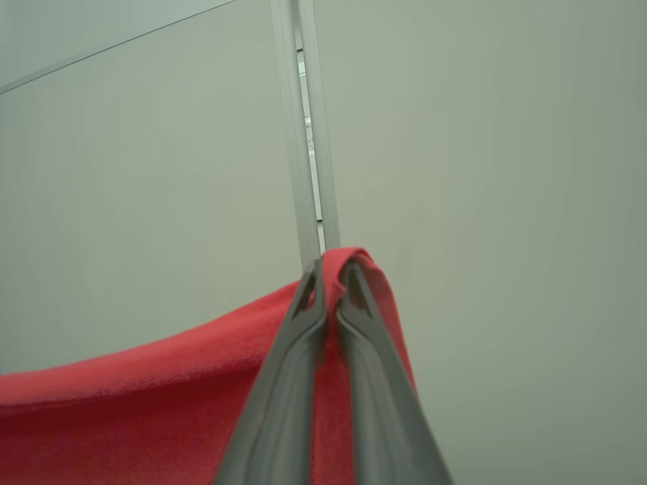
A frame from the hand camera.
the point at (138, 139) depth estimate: 0.662 m.
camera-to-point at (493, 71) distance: 0.502 m.
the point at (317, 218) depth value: 0.592 m.
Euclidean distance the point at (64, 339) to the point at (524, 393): 0.977 m.
